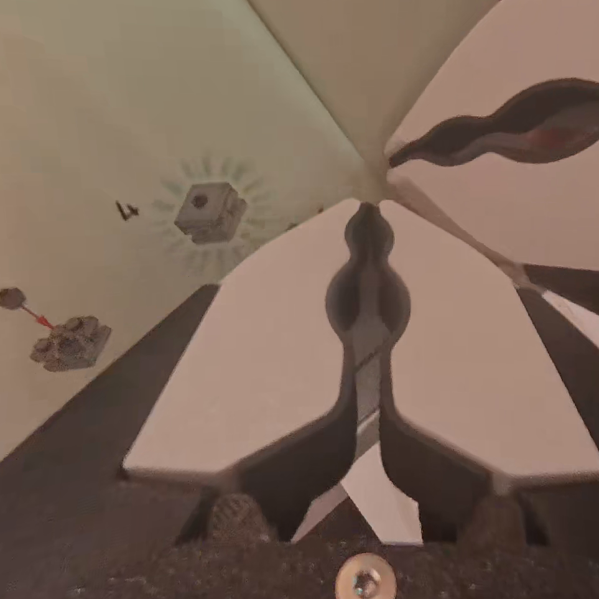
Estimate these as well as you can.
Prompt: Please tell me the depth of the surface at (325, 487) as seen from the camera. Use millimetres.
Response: The depth is 80 mm.

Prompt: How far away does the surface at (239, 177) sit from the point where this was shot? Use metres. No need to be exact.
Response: I'd say 0.12 m.

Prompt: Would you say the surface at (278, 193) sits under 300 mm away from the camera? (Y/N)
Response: Y

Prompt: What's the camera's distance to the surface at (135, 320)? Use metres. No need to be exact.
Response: About 0.13 m.

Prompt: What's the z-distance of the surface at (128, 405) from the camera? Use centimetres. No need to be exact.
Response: I'd estimate 8 cm.

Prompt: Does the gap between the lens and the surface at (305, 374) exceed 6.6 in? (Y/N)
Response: N

